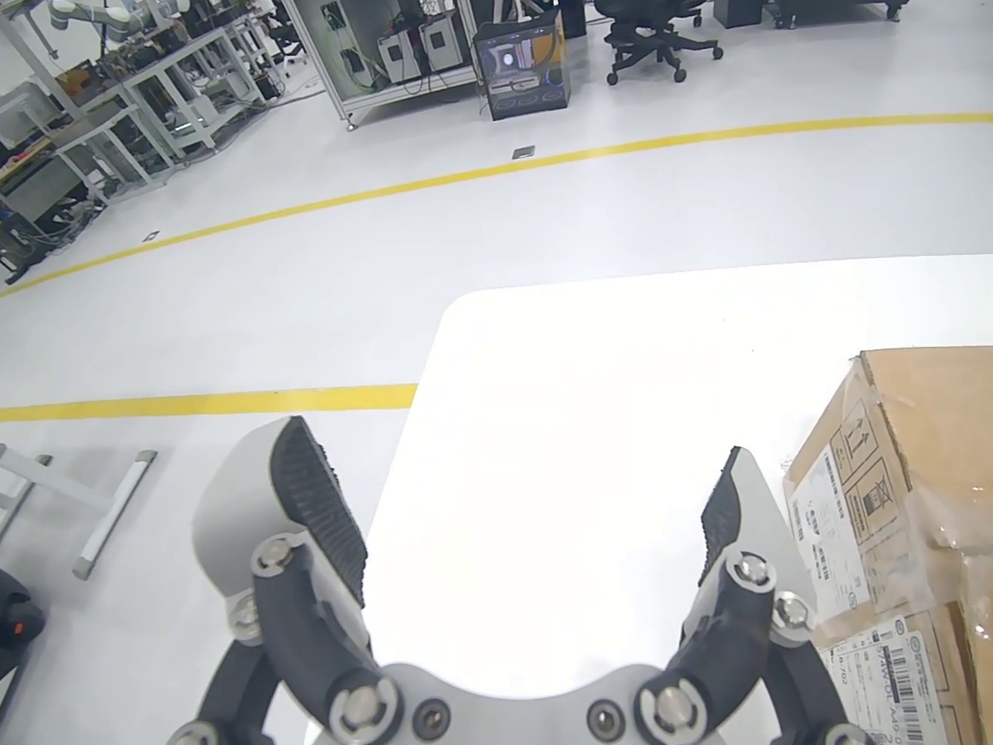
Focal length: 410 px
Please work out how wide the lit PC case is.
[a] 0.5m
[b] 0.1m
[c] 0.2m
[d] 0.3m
[a]
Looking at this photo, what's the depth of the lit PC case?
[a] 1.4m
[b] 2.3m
[b]
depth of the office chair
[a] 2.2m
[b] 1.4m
[a]
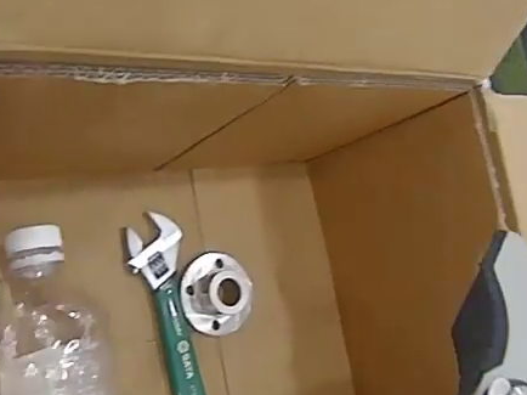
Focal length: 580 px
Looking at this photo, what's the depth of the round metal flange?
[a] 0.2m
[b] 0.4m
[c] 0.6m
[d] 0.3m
[b]
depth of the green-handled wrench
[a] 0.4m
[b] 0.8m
[a]
